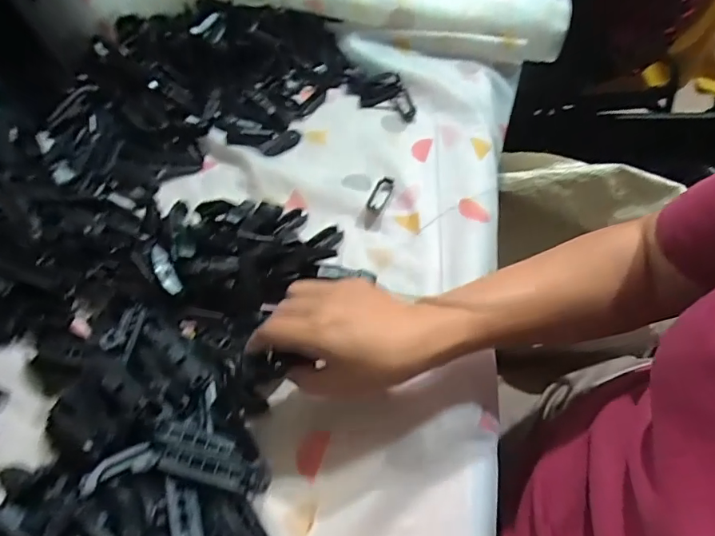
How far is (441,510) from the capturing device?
34.3cm

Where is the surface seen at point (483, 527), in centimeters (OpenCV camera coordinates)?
(8.9, 18.3, 34.1)

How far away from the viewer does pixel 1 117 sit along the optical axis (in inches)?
21.07

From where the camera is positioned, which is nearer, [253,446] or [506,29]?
[253,446]

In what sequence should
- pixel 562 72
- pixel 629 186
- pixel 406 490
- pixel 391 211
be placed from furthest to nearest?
pixel 562 72 → pixel 629 186 → pixel 391 211 → pixel 406 490

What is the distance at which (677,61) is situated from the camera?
2.859ft

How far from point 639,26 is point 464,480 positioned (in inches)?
32.17

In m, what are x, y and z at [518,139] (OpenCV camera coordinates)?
(0.326, -0.260, 0.954)

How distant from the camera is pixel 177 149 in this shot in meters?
0.556

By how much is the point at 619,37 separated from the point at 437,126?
48.6 cm

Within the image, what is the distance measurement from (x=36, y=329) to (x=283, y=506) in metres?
0.271

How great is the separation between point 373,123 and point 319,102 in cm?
8.1

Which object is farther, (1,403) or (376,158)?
(376,158)

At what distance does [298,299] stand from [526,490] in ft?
0.773

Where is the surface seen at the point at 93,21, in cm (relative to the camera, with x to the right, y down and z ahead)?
(-33.1, -30.9, 61.7)

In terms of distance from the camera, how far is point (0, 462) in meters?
0.389

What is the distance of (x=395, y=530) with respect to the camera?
1.104 ft

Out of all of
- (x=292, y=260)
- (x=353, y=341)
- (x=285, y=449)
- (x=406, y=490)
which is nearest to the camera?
(x=353, y=341)

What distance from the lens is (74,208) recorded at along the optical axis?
502mm

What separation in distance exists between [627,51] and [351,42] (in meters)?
0.545

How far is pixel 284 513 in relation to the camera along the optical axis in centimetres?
35.0

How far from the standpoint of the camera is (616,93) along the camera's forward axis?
0.916 metres

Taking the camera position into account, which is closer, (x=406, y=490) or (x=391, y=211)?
(x=406, y=490)
